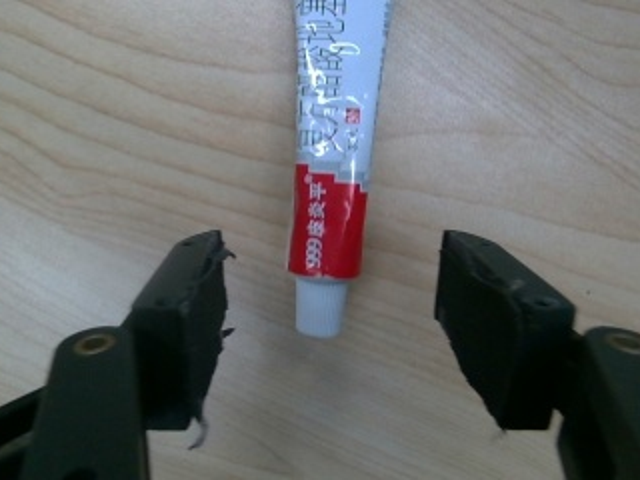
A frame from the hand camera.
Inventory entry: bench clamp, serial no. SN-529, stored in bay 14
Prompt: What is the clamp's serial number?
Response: SN-529

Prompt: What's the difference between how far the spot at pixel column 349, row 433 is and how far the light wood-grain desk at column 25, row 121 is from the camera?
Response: 28 millimeters

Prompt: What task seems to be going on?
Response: The gripper seems to be lining up to pick up a tube from the table.

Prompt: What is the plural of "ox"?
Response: Oxen

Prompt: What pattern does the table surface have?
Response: Wavy wood grain

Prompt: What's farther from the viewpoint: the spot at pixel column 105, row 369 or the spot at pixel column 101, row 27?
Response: the spot at pixel column 101, row 27

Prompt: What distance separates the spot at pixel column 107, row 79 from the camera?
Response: 120 millimeters

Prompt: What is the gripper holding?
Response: Nothing; its jaws are open

